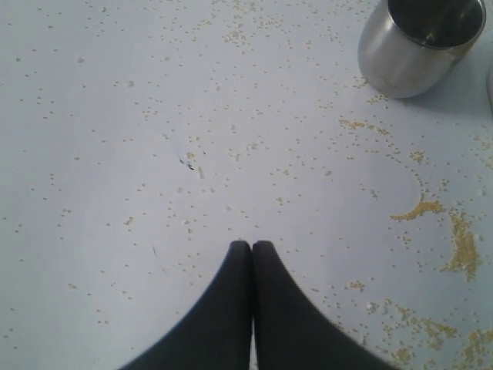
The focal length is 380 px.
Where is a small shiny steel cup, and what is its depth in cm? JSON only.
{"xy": [413, 40], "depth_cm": 24.9}
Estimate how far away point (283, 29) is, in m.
0.34
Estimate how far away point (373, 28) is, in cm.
27.4
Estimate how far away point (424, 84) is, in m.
0.28
